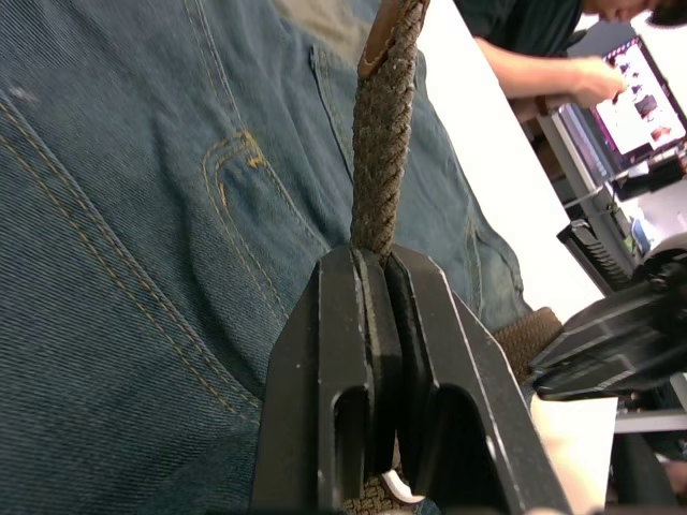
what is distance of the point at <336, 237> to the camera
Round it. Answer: 0.21 metres
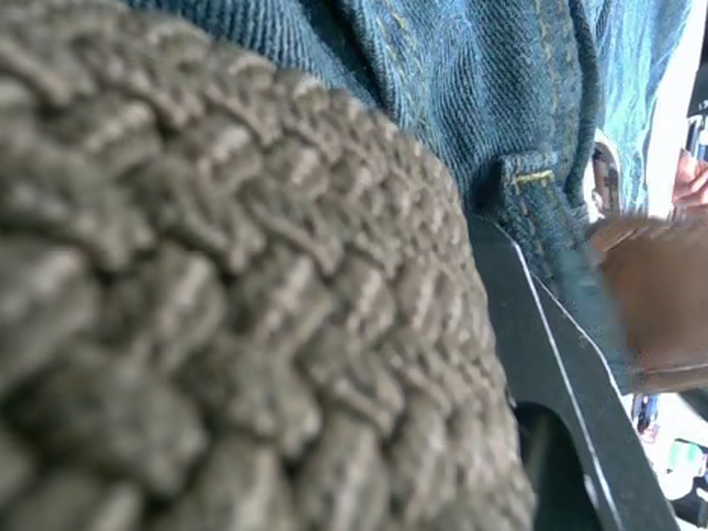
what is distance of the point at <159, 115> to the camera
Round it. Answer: 0.05 metres
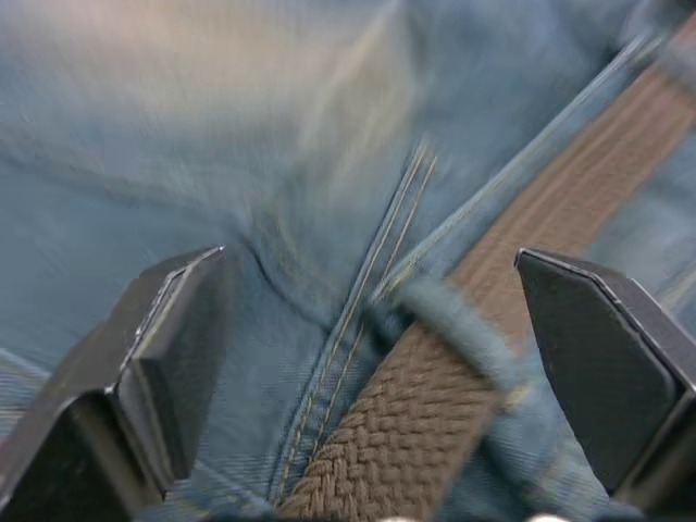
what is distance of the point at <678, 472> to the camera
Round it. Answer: 0.06 metres
